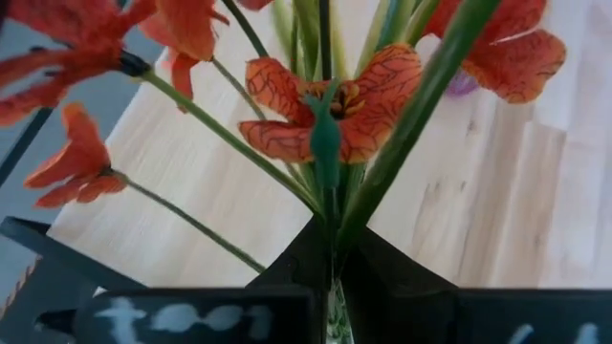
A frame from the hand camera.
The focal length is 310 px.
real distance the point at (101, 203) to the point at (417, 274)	247 millimetres.
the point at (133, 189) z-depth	234 millimetres.
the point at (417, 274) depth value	64 millimetres.
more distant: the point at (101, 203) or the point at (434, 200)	The point at (434, 200).
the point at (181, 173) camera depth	234 millimetres.
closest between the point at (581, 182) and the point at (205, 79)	The point at (205, 79).
